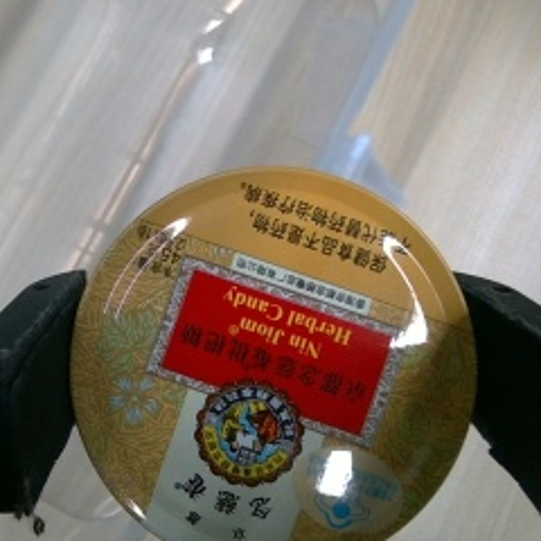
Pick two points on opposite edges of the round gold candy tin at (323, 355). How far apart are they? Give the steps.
True size ~ 6.6 cm
Edges: (73, 355), (472, 355)
Size in the image = 472 - 73 = 399 px
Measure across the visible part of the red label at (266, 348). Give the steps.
True size ~ 3.4 cm
Edges: (176, 317), (376, 386)
Size in the image = sqrt((376 - 176)**2 + (386 - 317)**2) = 212 px
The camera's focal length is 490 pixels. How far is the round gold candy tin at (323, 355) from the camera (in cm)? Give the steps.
Depth = focal length * true size / size in the image = 490 * 6.6 / 399 = 8.1 cm
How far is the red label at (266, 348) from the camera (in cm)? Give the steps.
Depth = focal length * true size / size in the image = 490 * 3.4 / 212 = 7.9 cm
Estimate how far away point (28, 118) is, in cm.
25.0
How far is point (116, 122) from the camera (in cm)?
24.8
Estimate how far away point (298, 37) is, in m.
0.250
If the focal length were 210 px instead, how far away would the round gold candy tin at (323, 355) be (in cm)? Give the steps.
Depth = focal length * true size / size in the image = 210 * 6.6 / 399 = 3.5 cm
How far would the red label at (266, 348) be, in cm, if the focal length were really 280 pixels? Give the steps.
Depth = focal length * true size / size in the image = 280 * 3.4 / 212 = 4.5 cm
